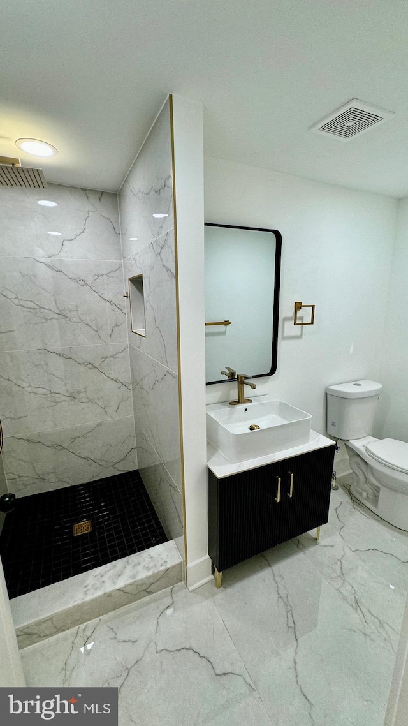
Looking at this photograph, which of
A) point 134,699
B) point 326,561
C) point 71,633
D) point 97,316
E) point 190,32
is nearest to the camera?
point 190,32

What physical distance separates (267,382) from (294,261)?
0.83 meters

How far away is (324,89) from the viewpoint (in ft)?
3.56

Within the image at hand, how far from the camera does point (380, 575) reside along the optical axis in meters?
1.66

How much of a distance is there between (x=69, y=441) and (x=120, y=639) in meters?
1.32

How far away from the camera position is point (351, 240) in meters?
2.15

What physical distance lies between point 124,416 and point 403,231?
264 cm

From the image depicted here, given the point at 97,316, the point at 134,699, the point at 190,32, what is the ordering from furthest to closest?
the point at 97,316 → the point at 134,699 → the point at 190,32

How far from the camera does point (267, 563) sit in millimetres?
1734

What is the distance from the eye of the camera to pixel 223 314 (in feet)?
5.86

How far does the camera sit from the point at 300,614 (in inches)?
57.4

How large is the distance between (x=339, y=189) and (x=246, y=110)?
44.4 inches

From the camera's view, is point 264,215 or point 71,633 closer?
point 71,633

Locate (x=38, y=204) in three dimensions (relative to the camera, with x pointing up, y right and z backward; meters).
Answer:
(1.03, -1.08, -1.91)

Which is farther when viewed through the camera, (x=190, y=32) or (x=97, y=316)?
(x=97, y=316)

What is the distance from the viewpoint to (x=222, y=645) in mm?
1319

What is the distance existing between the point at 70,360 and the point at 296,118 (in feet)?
6.41

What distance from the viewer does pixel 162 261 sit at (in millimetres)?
1364

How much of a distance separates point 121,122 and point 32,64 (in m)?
0.39

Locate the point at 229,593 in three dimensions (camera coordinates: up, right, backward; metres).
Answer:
(-1.22, 0.14, -1.56)

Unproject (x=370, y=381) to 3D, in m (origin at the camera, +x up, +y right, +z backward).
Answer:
(-0.16, 1.38, -2.43)

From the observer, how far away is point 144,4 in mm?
752

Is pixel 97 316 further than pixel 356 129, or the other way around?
pixel 97 316
